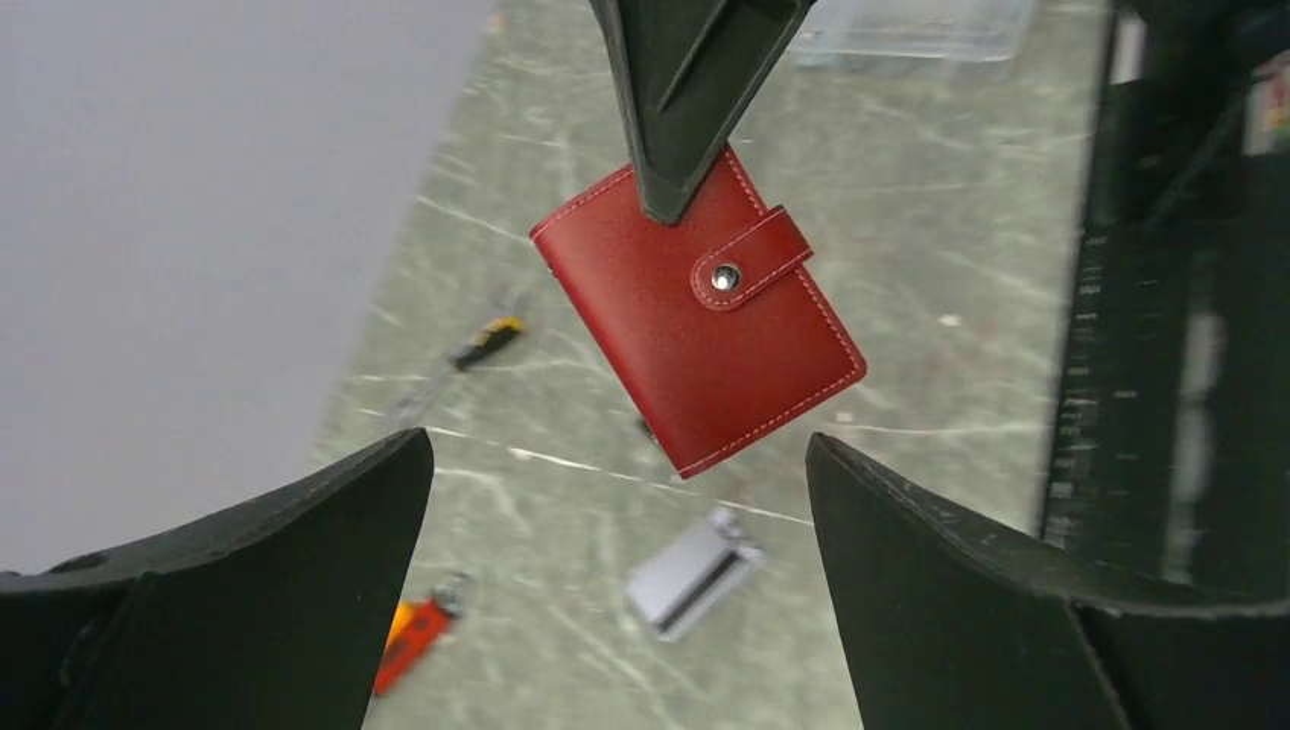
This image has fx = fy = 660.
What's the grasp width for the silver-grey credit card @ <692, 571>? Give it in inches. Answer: For the silver-grey credit card @ <692, 571>, the width is 2.2 in.
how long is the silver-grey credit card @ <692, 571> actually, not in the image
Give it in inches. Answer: At full length, the silver-grey credit card @ <692, 571> measures close to 4.2 in.
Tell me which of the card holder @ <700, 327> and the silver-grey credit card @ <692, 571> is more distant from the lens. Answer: In terms of distance to the camera, between the card holder @ <700, 327> and the silver-grey credit card @ <692, 571> the larger belongs to the silver-grey credit card.
